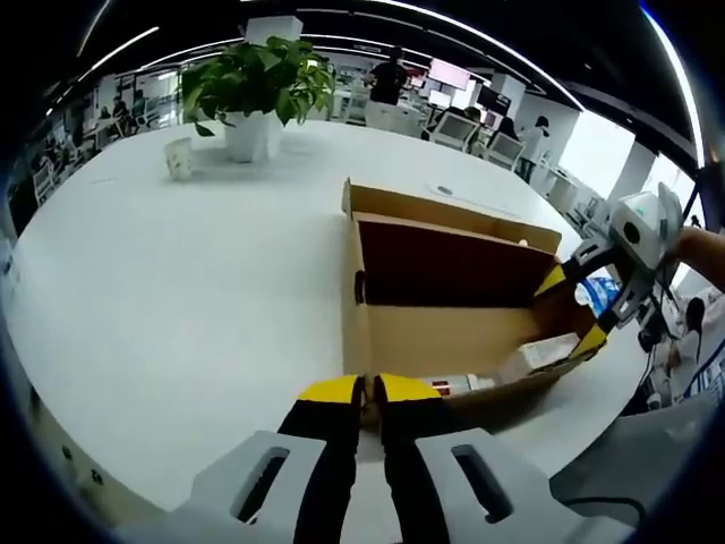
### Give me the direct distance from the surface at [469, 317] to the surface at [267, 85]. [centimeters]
Roughly 51 cm.

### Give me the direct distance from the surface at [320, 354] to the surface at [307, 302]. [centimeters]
Roughly 6 cm.

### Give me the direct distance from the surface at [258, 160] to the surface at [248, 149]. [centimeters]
Roughly 4 cm.

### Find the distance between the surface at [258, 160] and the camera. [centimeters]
Roughly 47 cm.

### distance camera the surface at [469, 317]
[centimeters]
Roughly 27 cm.

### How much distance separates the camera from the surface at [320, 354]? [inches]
Roughly 8 in.

